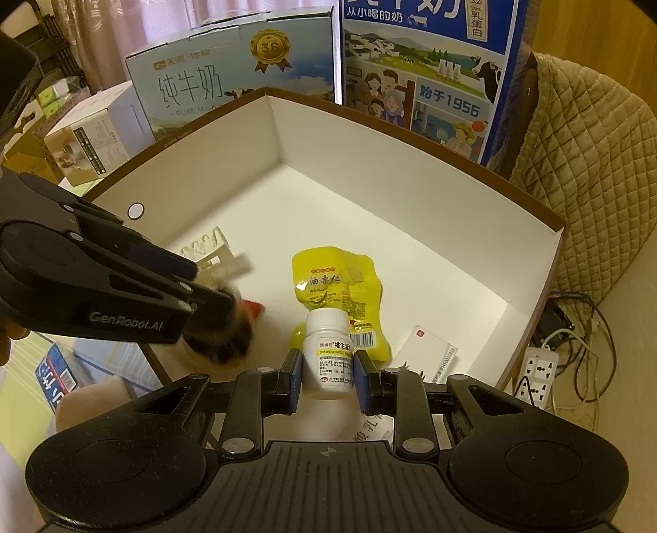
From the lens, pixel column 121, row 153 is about 395 millimetres away.
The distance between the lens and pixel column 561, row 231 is 171 millimetres.
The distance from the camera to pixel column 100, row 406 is 197 millimetres.
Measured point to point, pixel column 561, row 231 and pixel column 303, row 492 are 224 millimetres apart.
